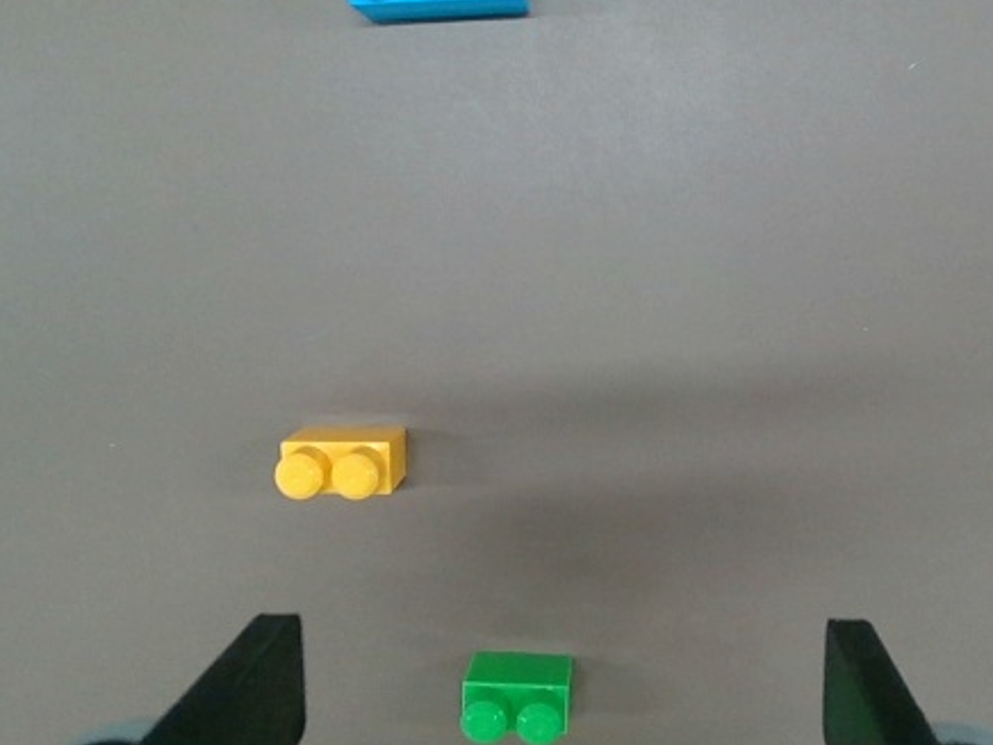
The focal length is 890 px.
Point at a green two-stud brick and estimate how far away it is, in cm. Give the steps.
Location: (513, 691)
Edge pixels: (462, 696), (567, 702)
Apparent size = √((567 − 462)² + (702 − 696)²) = 105 px
Real size ≈ 6.2 cm
Depth = focal length × real size / apparent size = 890 × 6.2 / 105 = 52.6 cm
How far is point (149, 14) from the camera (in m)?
0.51
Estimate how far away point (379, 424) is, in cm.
54.0
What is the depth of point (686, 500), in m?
0.55
